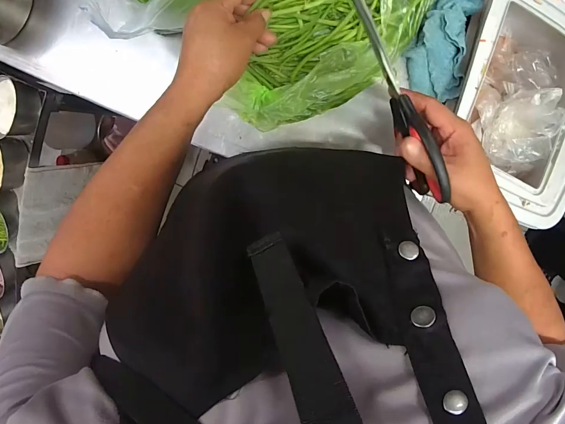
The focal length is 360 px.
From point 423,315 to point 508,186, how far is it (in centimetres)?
55.7

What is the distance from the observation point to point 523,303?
319 millimetres

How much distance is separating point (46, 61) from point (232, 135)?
0.374 m

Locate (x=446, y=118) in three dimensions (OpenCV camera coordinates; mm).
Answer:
(155, -86, 310)

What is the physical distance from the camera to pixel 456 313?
0.647ft

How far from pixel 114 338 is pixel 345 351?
137 mm

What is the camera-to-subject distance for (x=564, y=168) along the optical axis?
568 mm

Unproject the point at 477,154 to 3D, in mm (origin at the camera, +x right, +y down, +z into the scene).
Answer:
(184, -50, 304)

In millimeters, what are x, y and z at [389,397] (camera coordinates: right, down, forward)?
(52, 98, 165)

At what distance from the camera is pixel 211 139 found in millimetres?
466

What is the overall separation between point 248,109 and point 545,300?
410mm

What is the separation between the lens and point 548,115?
54.2cm

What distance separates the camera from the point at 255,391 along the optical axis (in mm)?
166

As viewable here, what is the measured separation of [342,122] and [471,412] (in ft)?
1.224

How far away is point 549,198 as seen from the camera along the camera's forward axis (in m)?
0.590

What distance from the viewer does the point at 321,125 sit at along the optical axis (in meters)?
0.452

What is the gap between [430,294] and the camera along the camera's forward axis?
210 millimetres

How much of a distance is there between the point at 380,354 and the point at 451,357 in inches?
1.59
